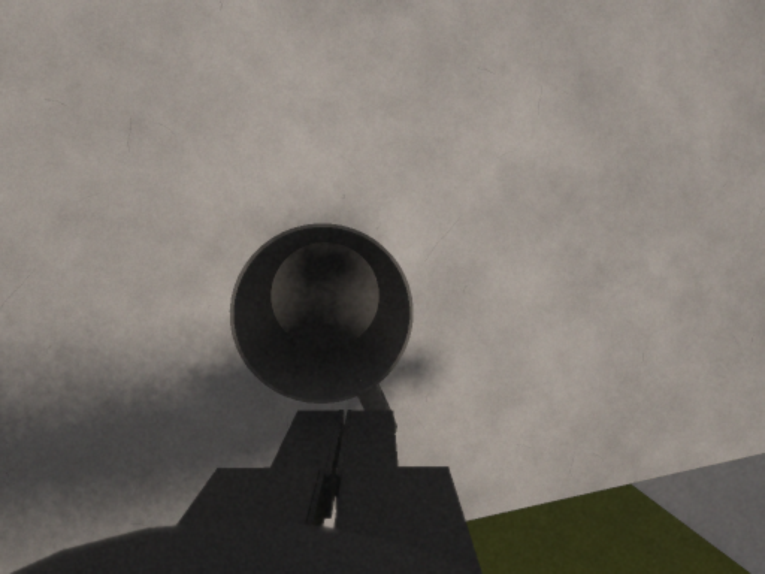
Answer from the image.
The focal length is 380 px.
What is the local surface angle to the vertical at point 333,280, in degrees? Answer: 90
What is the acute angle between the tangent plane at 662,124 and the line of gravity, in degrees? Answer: 90
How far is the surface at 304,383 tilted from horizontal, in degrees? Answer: 89
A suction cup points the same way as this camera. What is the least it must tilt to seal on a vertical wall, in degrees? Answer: 81
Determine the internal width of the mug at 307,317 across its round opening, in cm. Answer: 7.1
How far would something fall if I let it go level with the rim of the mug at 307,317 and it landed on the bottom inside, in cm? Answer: 7.9
